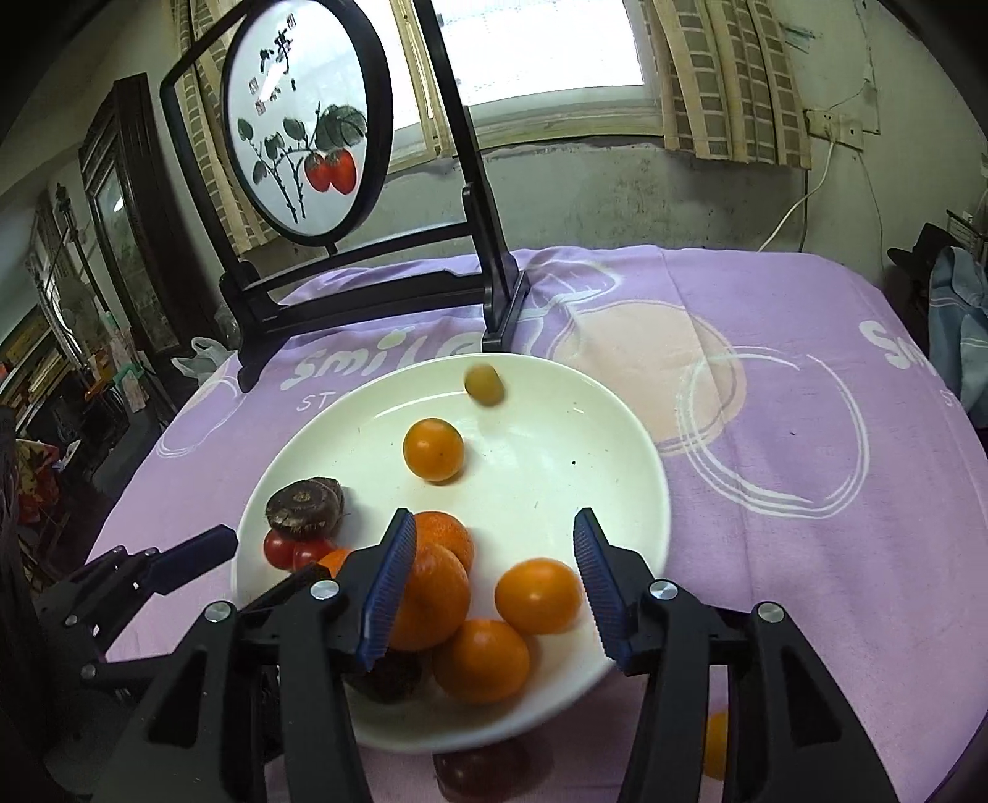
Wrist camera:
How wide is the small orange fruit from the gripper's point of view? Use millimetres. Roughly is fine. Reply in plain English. To grasp the small orange fruit, the gripper must open about 39 millimeters.
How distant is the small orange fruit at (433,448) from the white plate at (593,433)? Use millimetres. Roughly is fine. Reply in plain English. From the white plate to the small orange fruit it is 95 millimeters.
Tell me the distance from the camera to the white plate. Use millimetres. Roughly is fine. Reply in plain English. The distance between the lens and the white plate is 223 millimeters.
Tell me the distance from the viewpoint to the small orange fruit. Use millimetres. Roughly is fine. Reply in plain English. Relative to the camera, the small orange fruit sits at a depth of 220 millimeters.
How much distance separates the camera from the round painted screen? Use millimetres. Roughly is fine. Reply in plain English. The round painted screen is at a depth of 232 millimeters.
